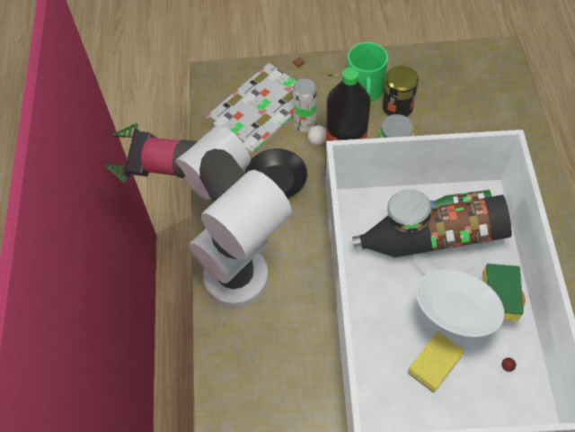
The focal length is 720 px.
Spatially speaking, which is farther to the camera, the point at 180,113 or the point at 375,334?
the point at 180,113

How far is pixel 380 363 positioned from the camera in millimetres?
1391

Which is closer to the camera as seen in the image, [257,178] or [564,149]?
[257,178]

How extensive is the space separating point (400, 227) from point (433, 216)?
7.5cm

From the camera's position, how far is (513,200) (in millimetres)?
1515

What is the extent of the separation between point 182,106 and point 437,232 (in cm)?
168.0

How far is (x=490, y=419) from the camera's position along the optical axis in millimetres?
1329

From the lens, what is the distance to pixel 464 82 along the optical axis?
174.9 centimetres

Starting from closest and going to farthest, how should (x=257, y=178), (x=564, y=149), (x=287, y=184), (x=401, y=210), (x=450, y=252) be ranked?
(x=257, y=178) → (x=401, y=210) → (x=450, y=252) → (x=287, y=184) → (x=564, y=149)

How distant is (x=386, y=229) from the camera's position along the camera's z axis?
56.46 inches

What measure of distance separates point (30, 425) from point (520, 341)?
0.914 metres

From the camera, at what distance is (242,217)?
1128 mm

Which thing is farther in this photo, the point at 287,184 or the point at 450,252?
the point at 287,184

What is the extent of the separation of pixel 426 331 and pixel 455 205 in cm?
25.7

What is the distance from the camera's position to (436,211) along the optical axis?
4.687ft

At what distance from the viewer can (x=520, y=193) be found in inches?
57.70

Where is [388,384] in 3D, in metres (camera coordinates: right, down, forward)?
(0.193, 0.322, 1.369)

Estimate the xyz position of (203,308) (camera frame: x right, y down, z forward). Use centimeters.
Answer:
(-17.2, 18.8, 146.5)

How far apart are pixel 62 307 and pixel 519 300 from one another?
0.881 m

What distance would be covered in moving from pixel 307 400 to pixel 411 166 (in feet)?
1.764

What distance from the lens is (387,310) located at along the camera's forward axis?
56.97 inches

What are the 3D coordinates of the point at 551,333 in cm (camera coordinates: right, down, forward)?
(49.2, 21.9, 133.7)

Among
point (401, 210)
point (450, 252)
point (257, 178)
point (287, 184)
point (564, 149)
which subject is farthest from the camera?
point (564, 149)
